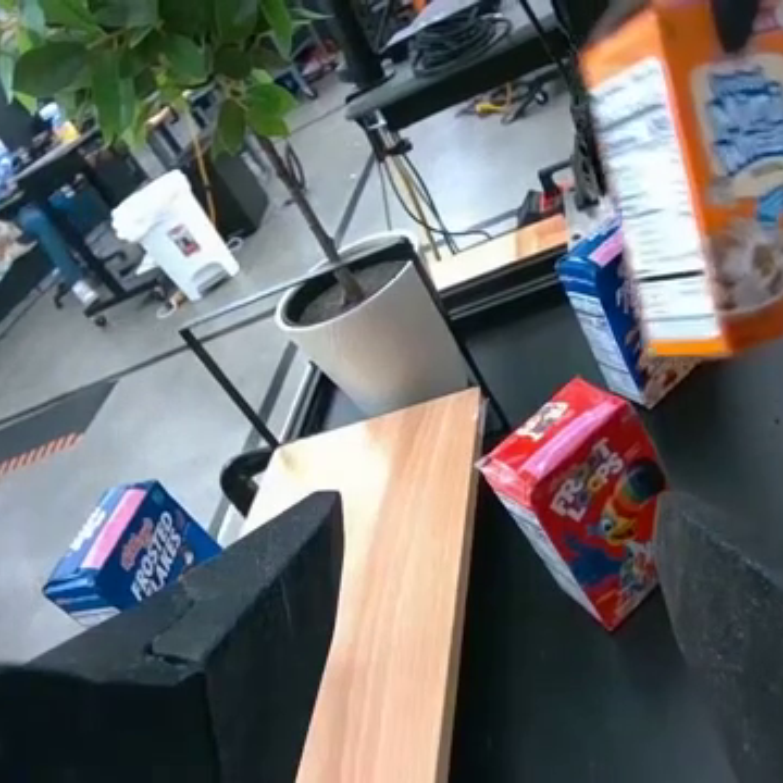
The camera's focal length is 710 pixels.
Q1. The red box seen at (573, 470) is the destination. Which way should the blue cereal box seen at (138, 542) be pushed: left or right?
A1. right

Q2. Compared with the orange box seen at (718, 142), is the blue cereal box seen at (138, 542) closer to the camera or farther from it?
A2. farther

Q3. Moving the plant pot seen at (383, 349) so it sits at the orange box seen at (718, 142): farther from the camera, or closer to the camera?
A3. closer

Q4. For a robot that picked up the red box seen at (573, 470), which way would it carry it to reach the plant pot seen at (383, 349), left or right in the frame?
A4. left

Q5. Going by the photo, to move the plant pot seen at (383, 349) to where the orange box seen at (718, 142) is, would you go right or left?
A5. right

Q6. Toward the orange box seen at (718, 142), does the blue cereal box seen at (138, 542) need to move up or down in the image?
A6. up

